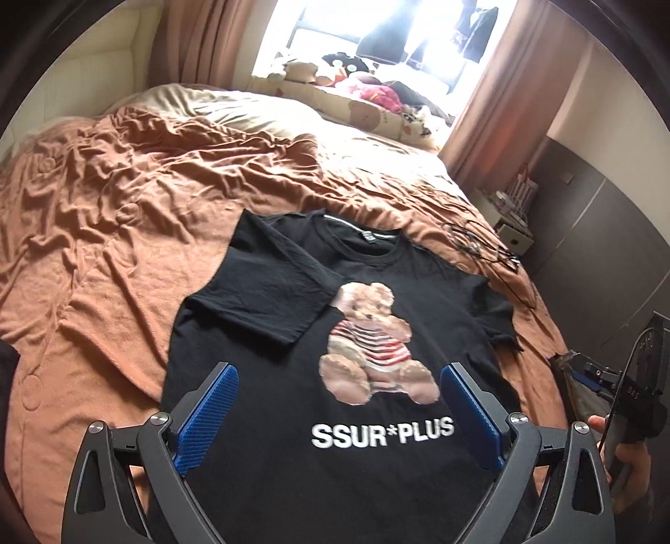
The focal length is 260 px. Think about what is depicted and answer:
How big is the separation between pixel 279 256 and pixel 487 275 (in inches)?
20.83

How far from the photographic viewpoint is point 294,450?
0.234 metres

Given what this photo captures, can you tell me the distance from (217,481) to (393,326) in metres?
0.335

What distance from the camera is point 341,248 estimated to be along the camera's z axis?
48.0 centimetres

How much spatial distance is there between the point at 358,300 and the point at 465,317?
240 millimetres

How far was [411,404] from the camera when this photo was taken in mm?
316

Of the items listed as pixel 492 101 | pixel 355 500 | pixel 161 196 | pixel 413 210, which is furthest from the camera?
pixel 492 101

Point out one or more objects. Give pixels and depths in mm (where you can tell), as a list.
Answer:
- bed [105, 209]
- black bear T-shirt [335, 318]: 379 mm

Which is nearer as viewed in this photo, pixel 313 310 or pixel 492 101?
pixel 313 310

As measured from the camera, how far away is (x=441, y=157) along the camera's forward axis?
1.340 meters

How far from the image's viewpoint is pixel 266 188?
0.514 m

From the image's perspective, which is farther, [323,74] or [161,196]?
[323,74]

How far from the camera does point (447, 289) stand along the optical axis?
535mm

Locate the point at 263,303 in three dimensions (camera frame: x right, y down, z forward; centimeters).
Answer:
(-10.5, 1.7, 35.9)

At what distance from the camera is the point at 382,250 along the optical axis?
52.8 centimetres

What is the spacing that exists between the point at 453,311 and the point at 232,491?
48.3cm

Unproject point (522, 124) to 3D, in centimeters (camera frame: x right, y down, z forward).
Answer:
(121.4, -109.0, 109.4)

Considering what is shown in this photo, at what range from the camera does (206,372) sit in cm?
25.9
